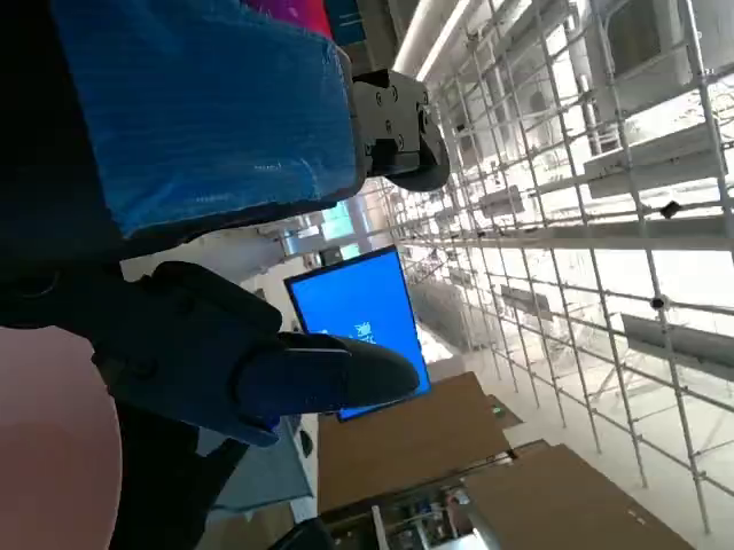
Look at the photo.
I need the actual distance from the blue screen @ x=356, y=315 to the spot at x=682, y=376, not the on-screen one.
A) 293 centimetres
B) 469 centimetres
A)
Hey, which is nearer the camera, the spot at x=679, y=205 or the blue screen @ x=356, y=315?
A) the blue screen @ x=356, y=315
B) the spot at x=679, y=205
A)
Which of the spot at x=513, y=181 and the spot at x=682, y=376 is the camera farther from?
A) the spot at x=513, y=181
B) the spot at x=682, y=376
A)
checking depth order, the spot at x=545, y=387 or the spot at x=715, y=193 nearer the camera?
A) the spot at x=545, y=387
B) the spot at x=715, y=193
B)
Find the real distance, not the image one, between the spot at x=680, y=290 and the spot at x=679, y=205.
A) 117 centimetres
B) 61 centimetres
B)
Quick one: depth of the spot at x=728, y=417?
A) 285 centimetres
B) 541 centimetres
A)
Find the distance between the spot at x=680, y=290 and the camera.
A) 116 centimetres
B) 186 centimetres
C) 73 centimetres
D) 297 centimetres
D)
